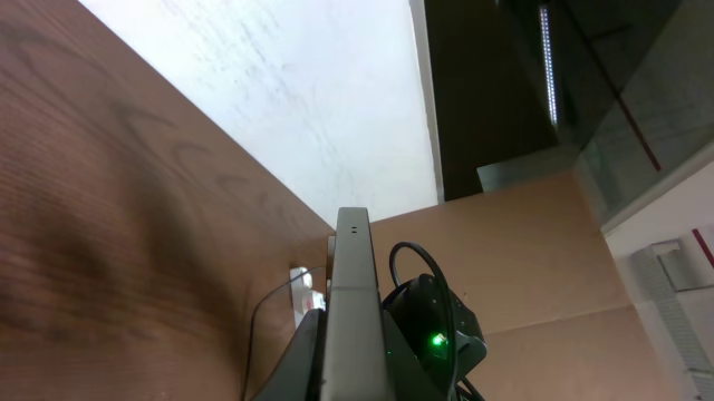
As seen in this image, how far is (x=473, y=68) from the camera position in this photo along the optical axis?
2.275ft

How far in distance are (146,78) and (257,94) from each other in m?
0.158

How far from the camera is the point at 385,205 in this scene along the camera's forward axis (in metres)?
1.114

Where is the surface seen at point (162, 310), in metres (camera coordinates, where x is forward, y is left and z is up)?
(0.400, 0.220, -0.122)

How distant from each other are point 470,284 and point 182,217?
2.696ft

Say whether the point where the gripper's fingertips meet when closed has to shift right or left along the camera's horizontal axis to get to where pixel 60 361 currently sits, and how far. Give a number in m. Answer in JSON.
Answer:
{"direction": "left", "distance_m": 0.237}

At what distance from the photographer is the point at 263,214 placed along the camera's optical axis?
2.375ft

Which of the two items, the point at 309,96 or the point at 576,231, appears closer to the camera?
the point at 309,96

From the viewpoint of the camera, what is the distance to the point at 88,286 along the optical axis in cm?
32.2

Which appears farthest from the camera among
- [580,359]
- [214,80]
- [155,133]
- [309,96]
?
[580,359]

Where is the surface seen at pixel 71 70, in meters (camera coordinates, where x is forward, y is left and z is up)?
(0.361, 0.291, 0.131)

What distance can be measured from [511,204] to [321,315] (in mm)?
1107

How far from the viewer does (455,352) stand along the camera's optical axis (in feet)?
0.798

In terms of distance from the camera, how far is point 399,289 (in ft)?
0.877

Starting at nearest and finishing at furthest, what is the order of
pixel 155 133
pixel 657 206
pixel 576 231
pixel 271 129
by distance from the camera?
pixel 155 133
pixel 271 129
pixel 576 231
pixel 657 206

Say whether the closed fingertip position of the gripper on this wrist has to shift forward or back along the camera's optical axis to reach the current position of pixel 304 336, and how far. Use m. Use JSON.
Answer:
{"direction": "back", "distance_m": 0.018}

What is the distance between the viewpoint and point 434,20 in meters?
0.573

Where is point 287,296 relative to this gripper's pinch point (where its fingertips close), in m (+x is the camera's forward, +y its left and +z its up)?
(0.640, 0.147, -0.161)

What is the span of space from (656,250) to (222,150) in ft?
10.577

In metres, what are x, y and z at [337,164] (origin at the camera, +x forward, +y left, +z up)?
(0.831, 0.052, 0.084)

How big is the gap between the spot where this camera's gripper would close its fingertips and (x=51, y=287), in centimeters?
31.9

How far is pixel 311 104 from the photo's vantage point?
62.7 centimetres

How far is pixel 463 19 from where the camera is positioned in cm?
59.3

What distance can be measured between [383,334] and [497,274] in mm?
1042

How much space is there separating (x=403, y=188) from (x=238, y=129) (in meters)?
0.513

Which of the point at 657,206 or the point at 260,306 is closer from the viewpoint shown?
the point at 260,306

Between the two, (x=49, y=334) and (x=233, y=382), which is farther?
(x=233, y=382)
